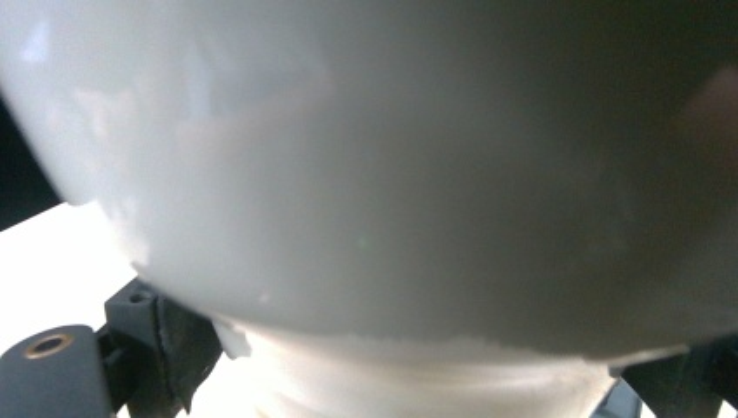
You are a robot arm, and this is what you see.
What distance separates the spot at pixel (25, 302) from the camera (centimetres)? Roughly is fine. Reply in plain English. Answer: Seen from the camera, the spot at pixel (25, 302) lies at a depth of 29 cm.
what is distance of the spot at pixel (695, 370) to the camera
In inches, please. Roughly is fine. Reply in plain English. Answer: The distance between the lens and the spot at pixel (695, 370) is 3 in.
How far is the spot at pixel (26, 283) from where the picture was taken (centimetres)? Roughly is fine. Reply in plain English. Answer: The spot at pixel (26, 283) sits 31 cm from the camera.
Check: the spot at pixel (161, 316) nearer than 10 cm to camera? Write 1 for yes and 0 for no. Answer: 1
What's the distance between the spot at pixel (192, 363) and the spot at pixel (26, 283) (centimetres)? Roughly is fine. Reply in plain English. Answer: The spot at pixel (192, 363) and the spot at pixel (26, 283) are 35 cm apart.
